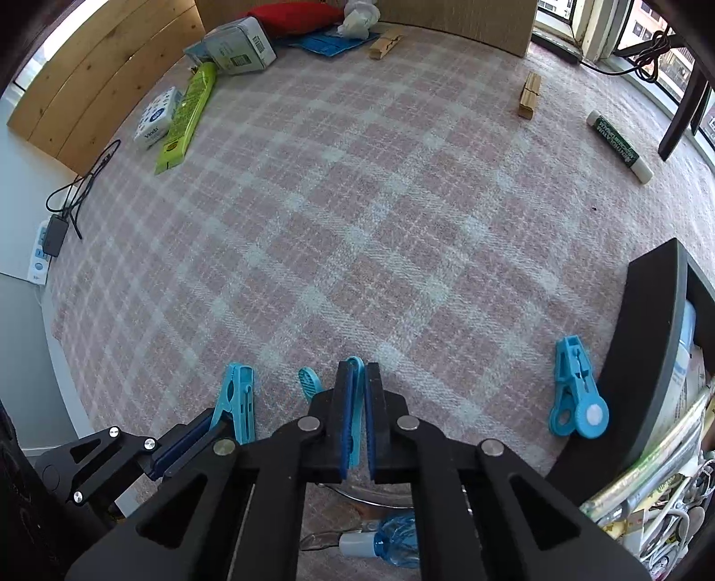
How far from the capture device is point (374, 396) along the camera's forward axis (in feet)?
0.307

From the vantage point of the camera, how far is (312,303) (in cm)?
14.0

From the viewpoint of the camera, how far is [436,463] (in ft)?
0.199

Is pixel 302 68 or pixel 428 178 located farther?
pixel 302 68

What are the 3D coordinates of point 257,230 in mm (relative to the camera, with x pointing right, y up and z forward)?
(-61, 41, 155)

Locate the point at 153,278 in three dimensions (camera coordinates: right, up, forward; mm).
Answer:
(-158, 15, 169)

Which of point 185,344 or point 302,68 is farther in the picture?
point 302,68

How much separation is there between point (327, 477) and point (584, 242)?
0.169 m

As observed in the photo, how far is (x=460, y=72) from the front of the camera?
15.3 centimetres

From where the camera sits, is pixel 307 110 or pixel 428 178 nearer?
pixel 428 178

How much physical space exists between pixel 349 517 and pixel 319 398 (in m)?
0.086

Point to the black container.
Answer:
(644, 358)

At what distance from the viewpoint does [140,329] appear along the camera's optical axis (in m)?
0.164

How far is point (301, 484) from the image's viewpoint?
0.198ft

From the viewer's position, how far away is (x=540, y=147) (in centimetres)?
13.1

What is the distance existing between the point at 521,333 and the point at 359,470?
4.17 inches

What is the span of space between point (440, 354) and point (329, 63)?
9.94 inches

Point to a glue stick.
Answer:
[619,145]

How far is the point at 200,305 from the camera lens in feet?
0.507
